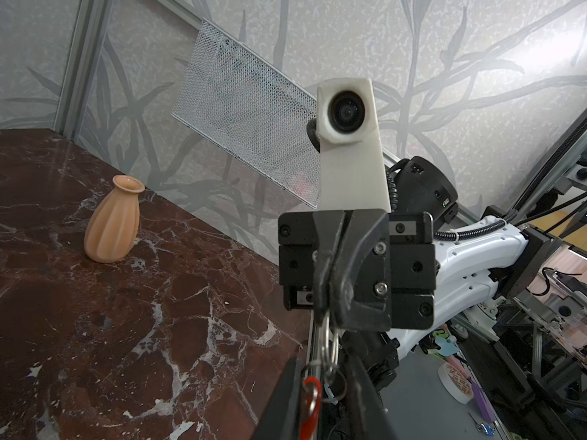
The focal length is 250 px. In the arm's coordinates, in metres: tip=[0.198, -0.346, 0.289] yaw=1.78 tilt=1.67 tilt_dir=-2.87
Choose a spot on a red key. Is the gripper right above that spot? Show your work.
Red key: pixel (309, 408)
Where the gripper would land: (321, 372)
Gap right in the picture ~ -0.009 m
Gap up in the picture ~ -0.023 m
Picture right, in the arm's axes = (cos(yaw), sin(yaw)) = (cos(1.78), sin(1.78)) = (-0.208, 0.978)
Picture up, in the arm's axes = (-sin(yaw), cos(yaw)) = (-0.978, -0.208)
Move = gap right * picture right + gap up * picture up = -0.009 * (-0.208, 0.978) + (-0.023) * (-0.978, -0.208) = (0.024, -0.004) m
New position = tip + move = (0.198, -0.346) + (0.024, -0.004) = (0.222, -0.350) m
Distance to move = sqrt(0.024**2 + (-0.004)**2) = 0.024 m
Lined up (within 0.02 m)? 0.024 >= 0.02, so no
